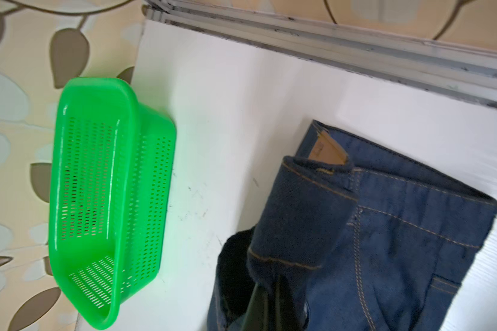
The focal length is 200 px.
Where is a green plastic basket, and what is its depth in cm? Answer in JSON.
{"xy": [115, 138], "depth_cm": 45.1}
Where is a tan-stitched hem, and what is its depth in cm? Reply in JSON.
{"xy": [285, 165], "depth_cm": 8.4}
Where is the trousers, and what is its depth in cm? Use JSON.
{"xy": [370, 229], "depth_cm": 22.2}
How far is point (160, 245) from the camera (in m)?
0.382
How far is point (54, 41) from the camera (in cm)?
35.9
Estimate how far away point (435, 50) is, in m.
0.237
